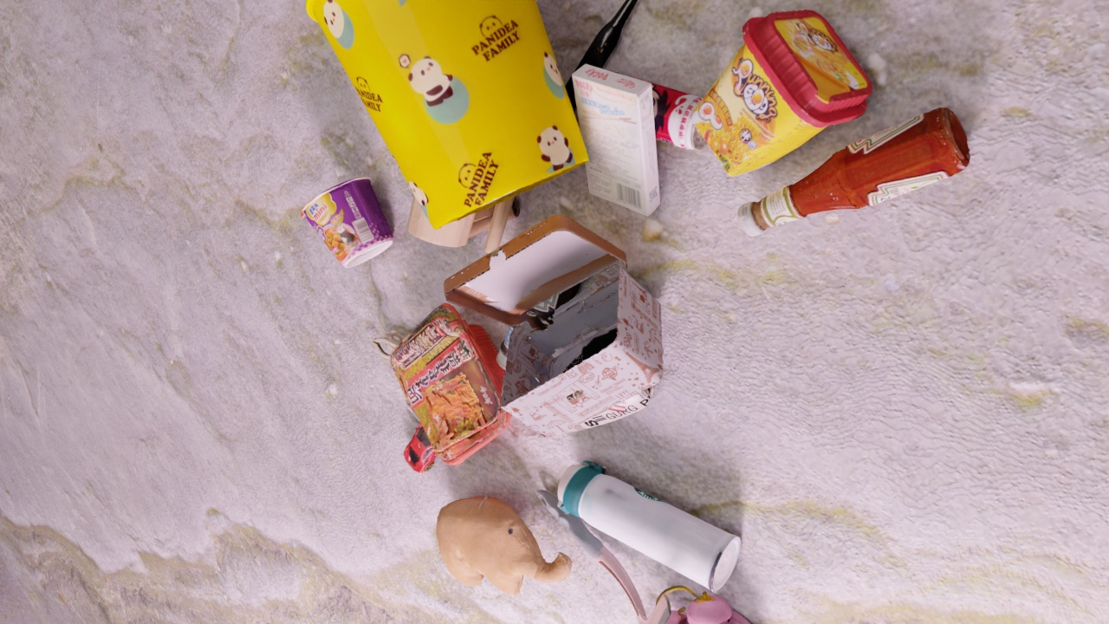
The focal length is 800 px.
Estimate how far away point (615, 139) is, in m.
0.83
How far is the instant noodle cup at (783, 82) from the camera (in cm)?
73.4
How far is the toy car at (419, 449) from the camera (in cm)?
118.2
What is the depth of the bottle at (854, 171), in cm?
72.9
